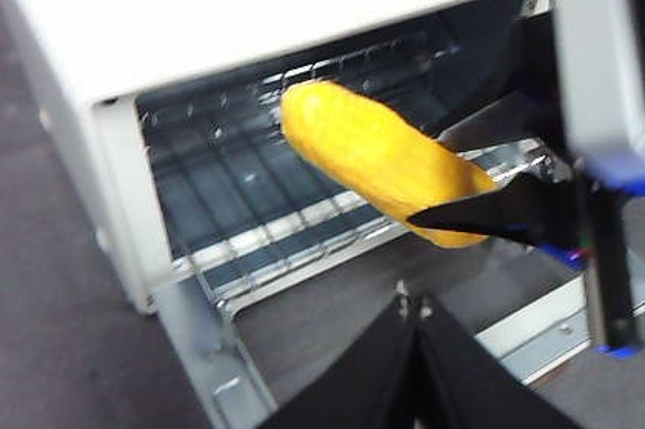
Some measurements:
Input: How much more forward travel do the fingers need to be level with the corn at x=347, y=133?
[1] 8.8 centimeters
[2] 16.5 centimeters
[3] 58.4 centimeters
[4] 31.1 centimeters
Output: 2
Input: Could you work out how far sideways the hand has to go to line up with the corn at x=347, y=133?
[1] 2.9 centimeters to the left
[2] 2.9 centimeters to the right
Output: 1
